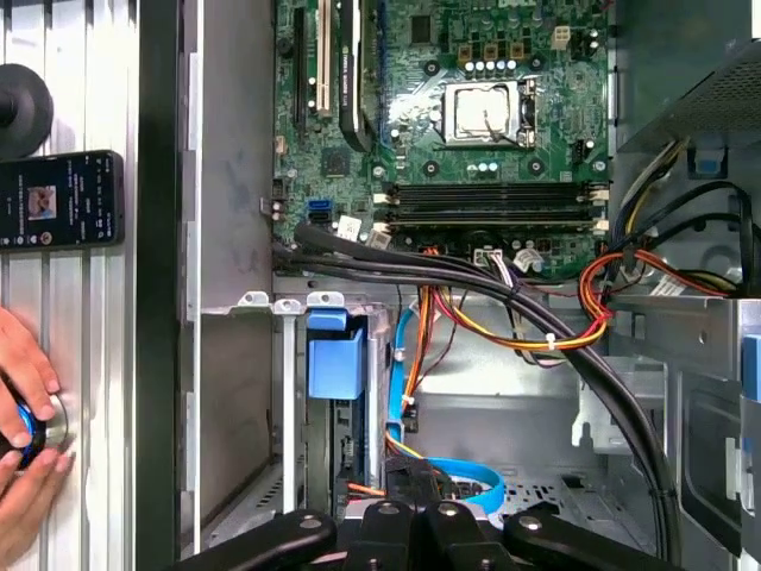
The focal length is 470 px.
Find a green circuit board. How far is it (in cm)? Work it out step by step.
Pixel: (426, 46)
Endpoints: (276, 121), (607, 121)
Size in pixels = 607 - 276 = 331 px
Physical size: about 24.1 cm
Depth = focal length * physical size / size in pixels = 470 * 24.1 / 331 = 34.2 cm
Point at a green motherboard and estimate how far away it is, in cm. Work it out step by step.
Pixel: (442, 124)
Endpoints: (275, 139), (607, 139)
Size in pixels = 607 - 275 = 332 px
Physical size: about 24.1 cm
Depth = focal length * physical size / size in pixels = 470 * 24.1 / 332 = 34.1 cm
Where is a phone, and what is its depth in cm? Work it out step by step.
Pixel: (62, 201)
Endpoints: (60, 155), (62, 249)
Size in pixels = sqrt((62 - 60)^2 + (249 - 155)^2) = 94 px
Physical size: about 7.8 cm
Depth = focal length * physical size / size in pixels = 470 * 7.8 / 94 = 39.0 cm
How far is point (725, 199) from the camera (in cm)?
32.6
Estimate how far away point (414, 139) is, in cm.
34.5
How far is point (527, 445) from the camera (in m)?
0.350
